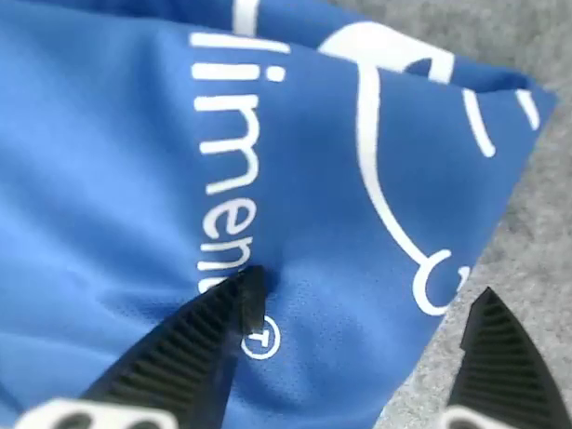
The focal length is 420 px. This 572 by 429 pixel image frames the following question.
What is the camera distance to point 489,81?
103 millimetres

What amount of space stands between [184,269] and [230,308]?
0.02 m

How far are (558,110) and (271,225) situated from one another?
3.28 inches

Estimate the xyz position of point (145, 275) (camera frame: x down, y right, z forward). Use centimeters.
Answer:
(1.8, -4.2, 12.5)

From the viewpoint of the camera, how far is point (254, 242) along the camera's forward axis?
0.12 meters

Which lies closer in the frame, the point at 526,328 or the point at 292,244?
the point at 292,244

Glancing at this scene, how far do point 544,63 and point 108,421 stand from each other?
12.5 centimetres

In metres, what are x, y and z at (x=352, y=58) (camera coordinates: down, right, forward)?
(-0.037, 0.016, 0.099)

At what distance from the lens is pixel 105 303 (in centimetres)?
13.0

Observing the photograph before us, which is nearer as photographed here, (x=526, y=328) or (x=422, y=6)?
(x=422, y=6)

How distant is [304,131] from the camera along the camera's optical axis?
0.10m

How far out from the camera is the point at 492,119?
0.328 feet

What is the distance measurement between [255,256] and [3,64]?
0.08 m

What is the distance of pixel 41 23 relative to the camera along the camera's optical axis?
0.09 metres

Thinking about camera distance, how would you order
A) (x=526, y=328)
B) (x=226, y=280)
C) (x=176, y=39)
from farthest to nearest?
(x=526, y=328)
(x=226, y=280)
(x=176, y=39)

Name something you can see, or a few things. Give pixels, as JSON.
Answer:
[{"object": "looping white line drawing", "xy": [368, 156]}, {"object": "white lettering", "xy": [230, 146]}]

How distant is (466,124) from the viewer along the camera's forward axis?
10.0 centimetres

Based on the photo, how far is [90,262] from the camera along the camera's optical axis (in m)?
0.12
